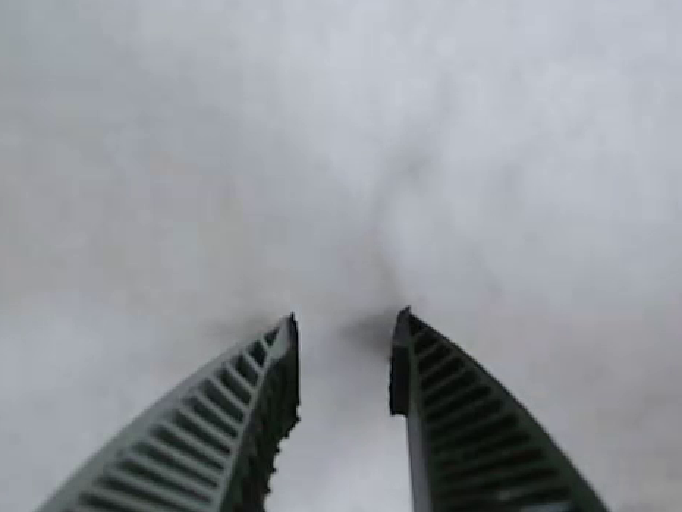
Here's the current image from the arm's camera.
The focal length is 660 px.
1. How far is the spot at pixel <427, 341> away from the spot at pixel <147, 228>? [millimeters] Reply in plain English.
I get 55mm.
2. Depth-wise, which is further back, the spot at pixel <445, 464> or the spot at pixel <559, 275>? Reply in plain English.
Farther: the spot at pixel <559, 275>
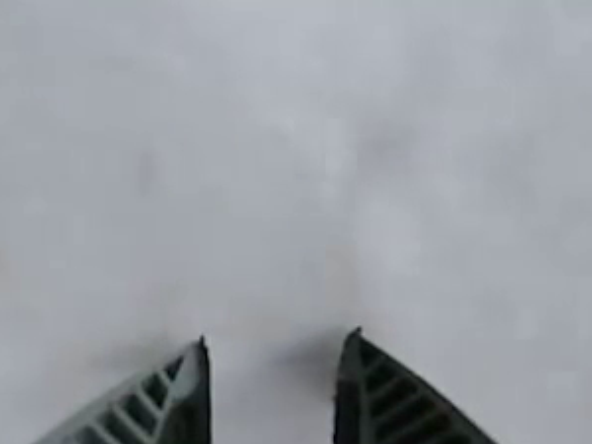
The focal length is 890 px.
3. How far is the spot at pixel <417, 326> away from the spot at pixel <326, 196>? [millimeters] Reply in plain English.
I get 23mm.
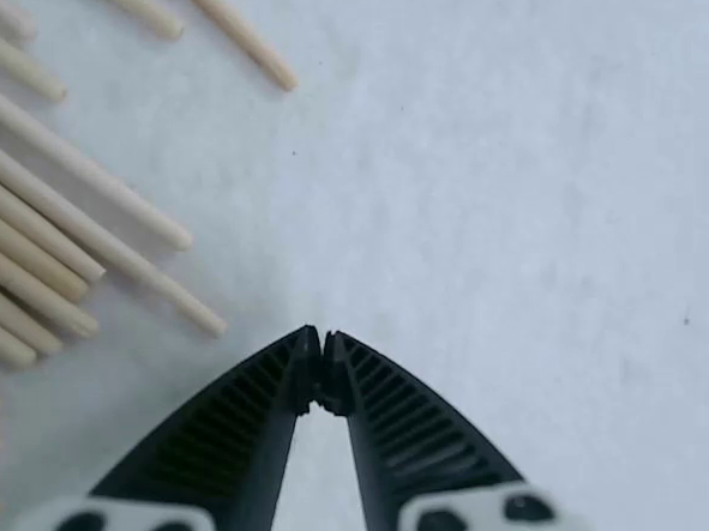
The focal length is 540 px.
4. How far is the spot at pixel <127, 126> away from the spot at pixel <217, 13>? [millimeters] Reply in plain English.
I get 39mm.
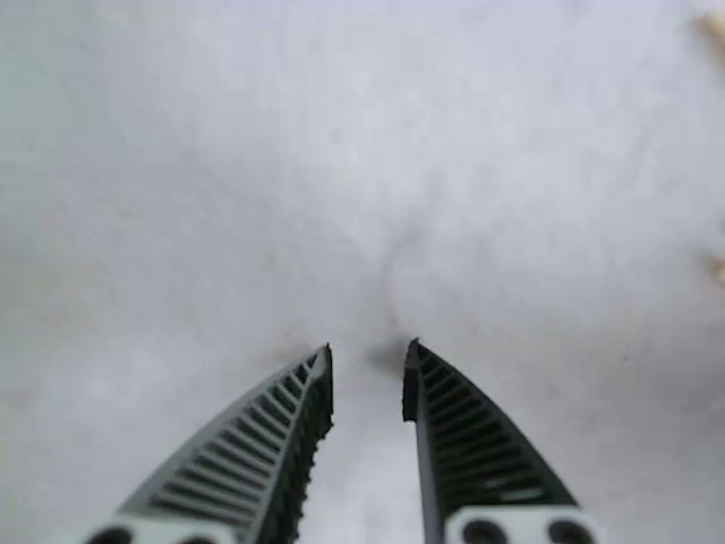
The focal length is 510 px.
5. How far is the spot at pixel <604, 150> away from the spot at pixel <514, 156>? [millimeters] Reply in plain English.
I get 20mm.
